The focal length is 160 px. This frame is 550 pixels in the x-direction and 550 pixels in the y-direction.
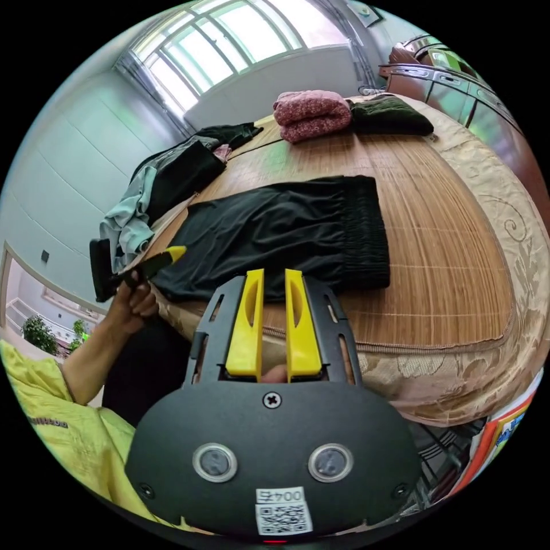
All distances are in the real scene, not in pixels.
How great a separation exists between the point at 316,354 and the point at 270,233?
10.89 inches

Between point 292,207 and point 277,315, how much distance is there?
206mm

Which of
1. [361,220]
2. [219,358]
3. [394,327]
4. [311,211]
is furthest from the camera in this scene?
[311,211]

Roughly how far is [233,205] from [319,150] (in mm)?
355

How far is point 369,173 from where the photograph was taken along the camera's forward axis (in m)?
0.30

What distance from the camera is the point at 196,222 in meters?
0.51

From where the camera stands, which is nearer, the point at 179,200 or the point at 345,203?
the point at 345,203

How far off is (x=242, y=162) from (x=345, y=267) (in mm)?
738

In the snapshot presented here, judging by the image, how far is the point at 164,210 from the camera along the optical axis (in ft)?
2.22

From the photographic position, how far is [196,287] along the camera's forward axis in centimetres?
33.7

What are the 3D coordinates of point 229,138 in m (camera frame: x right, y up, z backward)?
(-0.314, 0.935, -0.790)

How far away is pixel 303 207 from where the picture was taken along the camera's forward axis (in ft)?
0.93

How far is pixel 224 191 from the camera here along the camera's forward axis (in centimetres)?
54.7

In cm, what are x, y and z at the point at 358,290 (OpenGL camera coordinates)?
(11.7, -1.7, -20.9)

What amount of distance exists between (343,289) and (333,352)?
0.15m

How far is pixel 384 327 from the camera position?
17.3 centimetres

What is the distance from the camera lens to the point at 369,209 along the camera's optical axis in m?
0.21

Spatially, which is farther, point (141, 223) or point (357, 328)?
point (141, 223)

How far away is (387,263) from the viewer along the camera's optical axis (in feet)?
0.55

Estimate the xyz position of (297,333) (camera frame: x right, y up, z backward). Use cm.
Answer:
(1.0, -2.6, -7.4)

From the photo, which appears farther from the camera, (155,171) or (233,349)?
(155,171)

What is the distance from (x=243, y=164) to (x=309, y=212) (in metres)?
0.56

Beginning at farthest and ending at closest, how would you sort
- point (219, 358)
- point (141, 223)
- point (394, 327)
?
point (141, 223) > point (394, 327) > point (219, 358)
